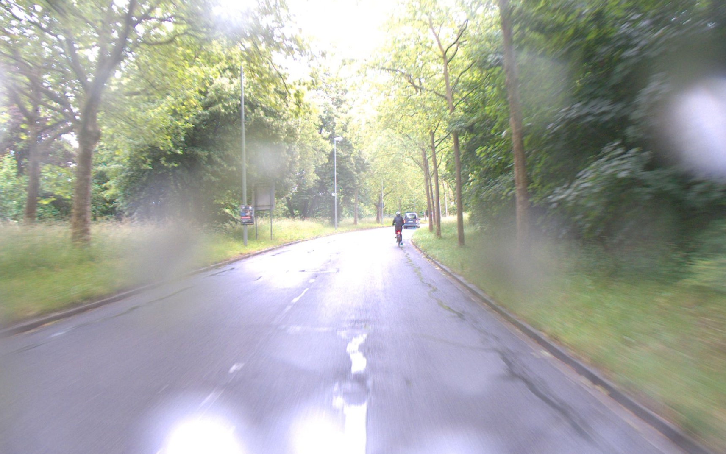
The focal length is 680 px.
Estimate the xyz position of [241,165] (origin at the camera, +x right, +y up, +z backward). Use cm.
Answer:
(-640, 308, -3624)

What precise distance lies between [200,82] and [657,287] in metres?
25.2

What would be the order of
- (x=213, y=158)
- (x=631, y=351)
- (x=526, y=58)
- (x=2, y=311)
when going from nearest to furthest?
(x=631, y=351) → (x=2, y=311) → (x=526, y=58) → (x=213, y=158)

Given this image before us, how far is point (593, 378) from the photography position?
659cm

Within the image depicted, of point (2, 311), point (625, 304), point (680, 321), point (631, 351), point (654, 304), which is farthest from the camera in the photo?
point (2, 311)

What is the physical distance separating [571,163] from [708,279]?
49.6ft

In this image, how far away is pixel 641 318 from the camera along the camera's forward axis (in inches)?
323

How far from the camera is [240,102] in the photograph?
36.7 meters

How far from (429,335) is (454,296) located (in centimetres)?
457

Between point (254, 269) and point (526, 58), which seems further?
point (254, 269)

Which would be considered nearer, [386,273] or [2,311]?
[2,311]

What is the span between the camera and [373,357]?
7.56m

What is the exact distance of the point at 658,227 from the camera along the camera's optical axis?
47.6 ft

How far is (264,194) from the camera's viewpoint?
3859 centimetres

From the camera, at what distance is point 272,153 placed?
37.4 metres

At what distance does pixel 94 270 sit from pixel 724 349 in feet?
49.1

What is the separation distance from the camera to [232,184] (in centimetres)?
3666

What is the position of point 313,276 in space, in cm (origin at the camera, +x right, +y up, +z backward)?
(-131, -124, -1817)

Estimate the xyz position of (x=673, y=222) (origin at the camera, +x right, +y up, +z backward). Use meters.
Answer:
(6.69, 0.09, -14.60)

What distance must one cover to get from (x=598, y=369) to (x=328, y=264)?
52.5 ft

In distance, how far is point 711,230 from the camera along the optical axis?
36.9ft

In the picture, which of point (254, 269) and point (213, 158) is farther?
point (213, 158)

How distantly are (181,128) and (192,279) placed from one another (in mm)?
17038
